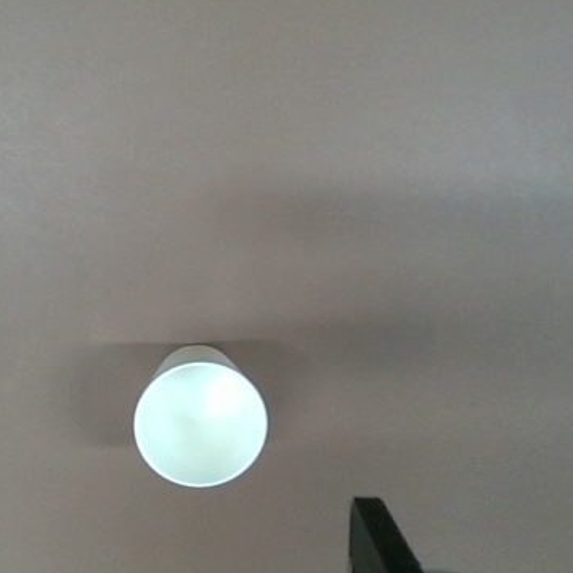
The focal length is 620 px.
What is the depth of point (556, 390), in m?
0.47
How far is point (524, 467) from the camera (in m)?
0.47
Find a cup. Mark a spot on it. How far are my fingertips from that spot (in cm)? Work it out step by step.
Where the fingertips would meet: at (166, 531), depth ≈ 16.4 cm
Cup: at (203, 418), depth ≈ 38.2 cm
Forward = object depth − fingertip depth = 38.2 − 16.4 = 21.8 cm
Right of the fingertips ≈ 0.9 cm
Down from the fingertips ≈ 1.3 cm
Straight-line distance = √(forward² + right² + down²) = √(21.8² + 0.9² + 1.3²) = 21.9 cm
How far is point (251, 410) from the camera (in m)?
0.37
